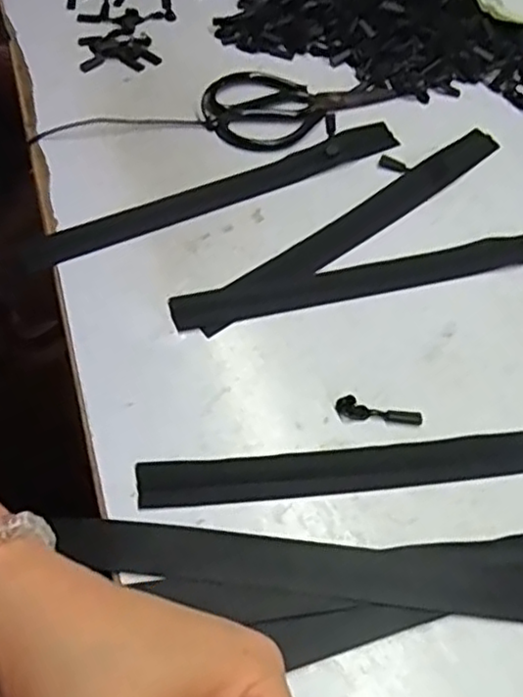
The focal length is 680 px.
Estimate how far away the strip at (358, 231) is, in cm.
57.1
